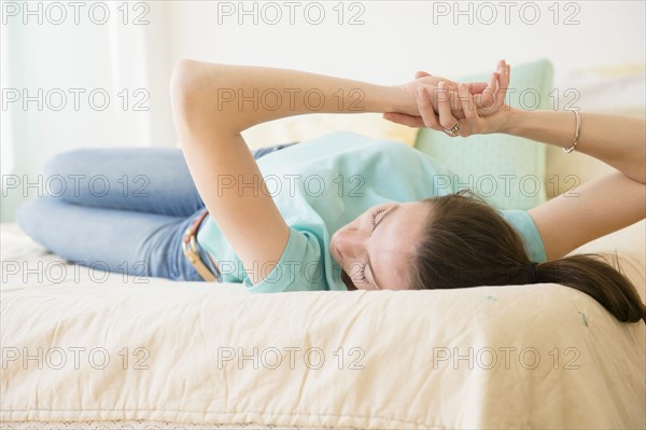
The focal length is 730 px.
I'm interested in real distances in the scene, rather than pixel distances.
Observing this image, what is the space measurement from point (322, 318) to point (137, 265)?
3.17 ft

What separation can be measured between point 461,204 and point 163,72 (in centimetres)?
247

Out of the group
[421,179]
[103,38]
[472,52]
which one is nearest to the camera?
[421,179]

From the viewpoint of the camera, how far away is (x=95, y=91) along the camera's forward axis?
3088mm

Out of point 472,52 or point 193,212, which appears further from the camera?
point 472,52

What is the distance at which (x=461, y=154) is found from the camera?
2.00m

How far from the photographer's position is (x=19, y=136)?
2805 mm

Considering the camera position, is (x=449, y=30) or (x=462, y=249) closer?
(x=462, y=249)

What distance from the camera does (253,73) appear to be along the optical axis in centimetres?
104

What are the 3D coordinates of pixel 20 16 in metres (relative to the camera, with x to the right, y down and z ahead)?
(-1.13, -0.74, 2.75)

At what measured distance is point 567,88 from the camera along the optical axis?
80.6 inches

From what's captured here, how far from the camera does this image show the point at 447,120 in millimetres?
1102

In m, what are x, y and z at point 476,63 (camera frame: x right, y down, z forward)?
(0.53, -0.52, 2.51)

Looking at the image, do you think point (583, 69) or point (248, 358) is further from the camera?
point (583, 69)

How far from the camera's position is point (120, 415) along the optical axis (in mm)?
792

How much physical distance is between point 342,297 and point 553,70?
1.58m

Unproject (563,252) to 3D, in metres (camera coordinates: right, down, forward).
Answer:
(0.42, 0.07, 1.29)

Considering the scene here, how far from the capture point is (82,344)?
0.85 m

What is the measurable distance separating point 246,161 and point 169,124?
2428 millimetres

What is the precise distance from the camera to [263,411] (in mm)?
744

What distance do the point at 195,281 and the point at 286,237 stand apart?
421 mm

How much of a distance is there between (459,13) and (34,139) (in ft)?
5.47

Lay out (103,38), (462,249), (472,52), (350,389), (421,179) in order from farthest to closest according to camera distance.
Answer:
(103,38), (472,52), (421,179), (462,249), (350,389)
